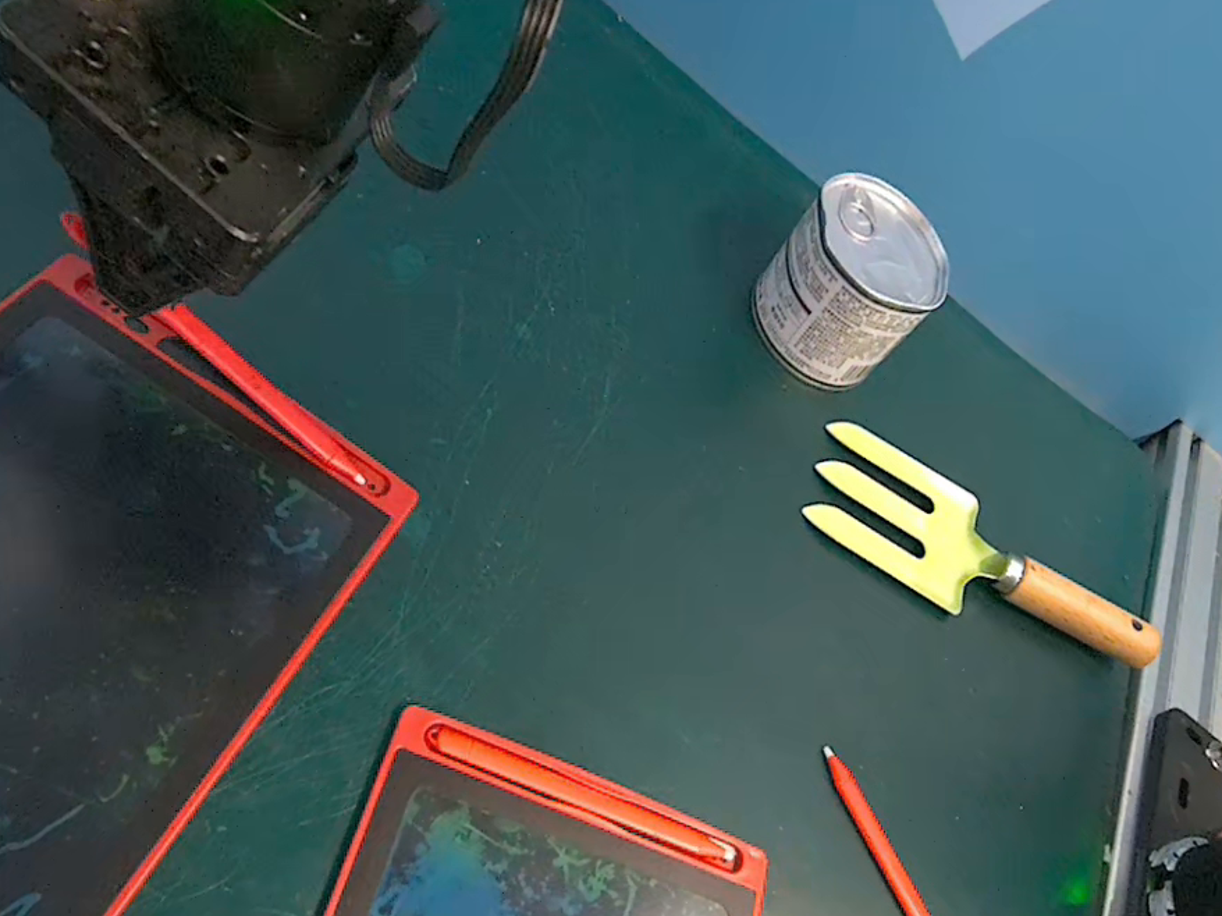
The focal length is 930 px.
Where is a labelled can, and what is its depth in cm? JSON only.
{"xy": [849, 284], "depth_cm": 41.2}
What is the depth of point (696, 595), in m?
0.379
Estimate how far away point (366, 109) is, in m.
0.220
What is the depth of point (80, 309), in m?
0.316
